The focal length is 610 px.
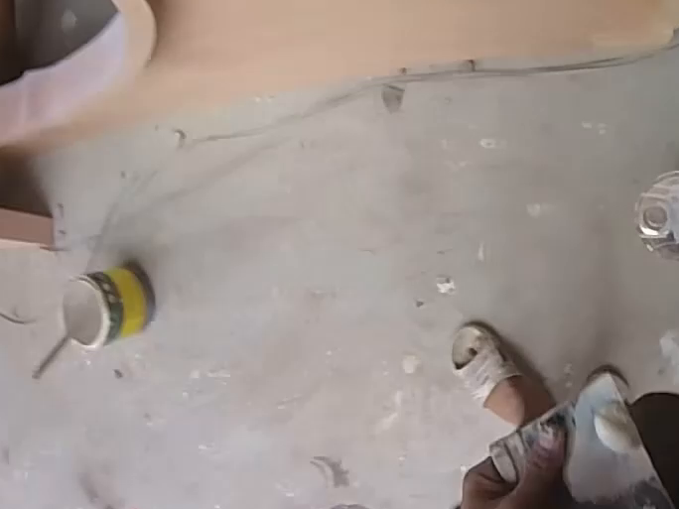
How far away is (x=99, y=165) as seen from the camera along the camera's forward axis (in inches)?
56.45

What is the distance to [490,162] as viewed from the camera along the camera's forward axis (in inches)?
46.24

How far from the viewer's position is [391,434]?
126.4 centimetres

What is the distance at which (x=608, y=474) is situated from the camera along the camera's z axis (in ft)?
1.18

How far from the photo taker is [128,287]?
144.8cm

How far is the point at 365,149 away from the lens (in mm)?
1255

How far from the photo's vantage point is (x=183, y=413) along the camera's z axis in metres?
1.43

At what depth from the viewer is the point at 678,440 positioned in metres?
0.61

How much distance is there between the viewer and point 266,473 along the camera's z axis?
54.18 inches
